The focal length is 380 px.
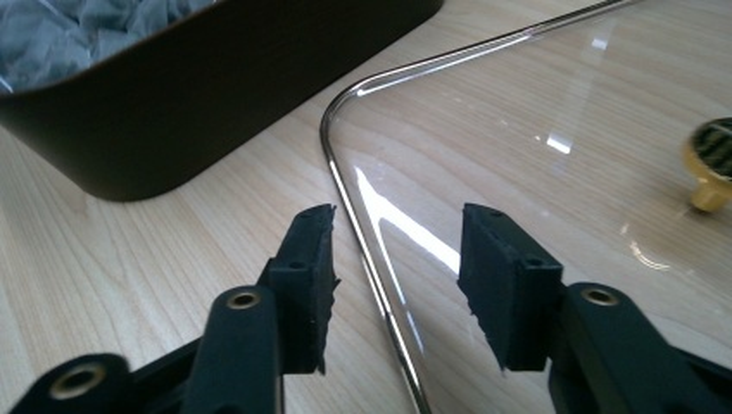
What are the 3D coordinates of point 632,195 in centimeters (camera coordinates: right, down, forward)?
(10.4, -0.4, 14.4)

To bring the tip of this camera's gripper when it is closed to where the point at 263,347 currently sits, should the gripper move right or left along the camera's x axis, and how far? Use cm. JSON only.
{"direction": "left", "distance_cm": 2.3}

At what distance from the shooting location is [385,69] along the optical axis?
20.8 cm

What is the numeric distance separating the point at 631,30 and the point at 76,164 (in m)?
0.277

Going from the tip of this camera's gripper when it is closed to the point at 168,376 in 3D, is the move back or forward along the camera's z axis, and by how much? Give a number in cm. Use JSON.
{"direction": "back", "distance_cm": 5.3}

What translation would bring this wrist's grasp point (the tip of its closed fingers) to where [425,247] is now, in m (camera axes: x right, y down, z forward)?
(0.014, 0.009, 0.031)

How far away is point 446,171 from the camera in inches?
6.38

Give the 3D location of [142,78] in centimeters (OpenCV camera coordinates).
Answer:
(-8.2, -4.8, 13.8)

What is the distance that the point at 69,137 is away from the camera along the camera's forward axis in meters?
0.139

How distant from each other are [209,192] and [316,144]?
0.055m

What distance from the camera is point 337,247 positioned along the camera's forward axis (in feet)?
0.486

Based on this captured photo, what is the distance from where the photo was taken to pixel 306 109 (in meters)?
0.197

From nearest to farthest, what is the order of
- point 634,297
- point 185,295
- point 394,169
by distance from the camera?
point 634,297 → point 185,295 → point 394,169

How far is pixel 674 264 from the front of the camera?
127 millimetres

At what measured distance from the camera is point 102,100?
0.439 feet

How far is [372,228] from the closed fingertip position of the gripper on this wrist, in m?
0.039

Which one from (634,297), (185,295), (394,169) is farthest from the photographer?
(394,169)

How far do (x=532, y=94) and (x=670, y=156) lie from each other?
0.207 ft

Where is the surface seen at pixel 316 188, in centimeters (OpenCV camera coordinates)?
(-2.1, -0.8, 16.6)

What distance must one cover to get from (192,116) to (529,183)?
0.144 meters

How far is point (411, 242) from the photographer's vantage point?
0.476ft

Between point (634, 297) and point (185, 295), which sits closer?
point (634, 297)

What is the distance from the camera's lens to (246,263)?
0.491ft

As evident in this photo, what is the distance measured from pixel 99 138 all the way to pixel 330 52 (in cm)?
11.1

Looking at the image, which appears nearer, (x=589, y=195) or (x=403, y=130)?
(x=589, y=195)

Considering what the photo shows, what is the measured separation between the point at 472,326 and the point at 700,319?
70mm

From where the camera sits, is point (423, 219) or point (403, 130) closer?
point (423, 219)
